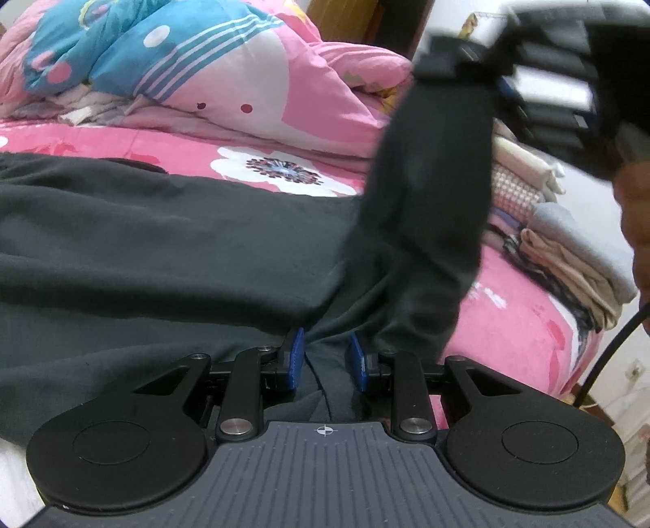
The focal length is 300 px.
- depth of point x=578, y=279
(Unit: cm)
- About 34.0 centimeters
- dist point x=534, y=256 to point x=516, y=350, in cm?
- About 28.2 centimeters
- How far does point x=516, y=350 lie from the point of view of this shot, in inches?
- About 8.5 inches
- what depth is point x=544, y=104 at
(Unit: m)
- About 0.117 meters
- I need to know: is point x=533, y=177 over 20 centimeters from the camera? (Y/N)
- Y
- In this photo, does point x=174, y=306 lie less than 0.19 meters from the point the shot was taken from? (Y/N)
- Y
